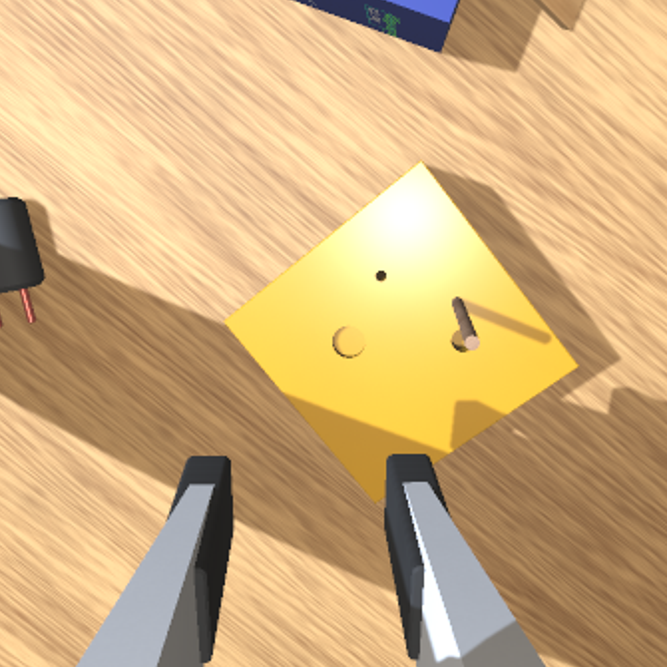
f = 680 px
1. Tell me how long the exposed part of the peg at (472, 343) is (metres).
0.06 m
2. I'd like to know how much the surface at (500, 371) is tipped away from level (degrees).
0 degrees
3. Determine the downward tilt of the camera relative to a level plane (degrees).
75 degrees
